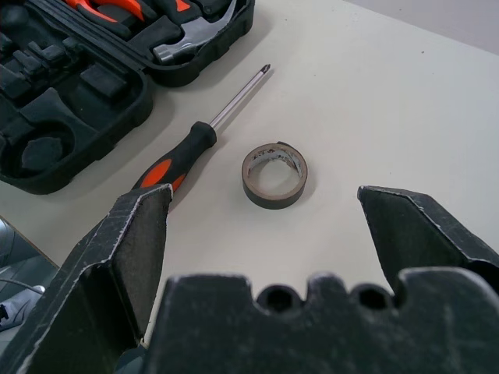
A grasp on the tape roll requires a jaw opening of about 4.8 cm.
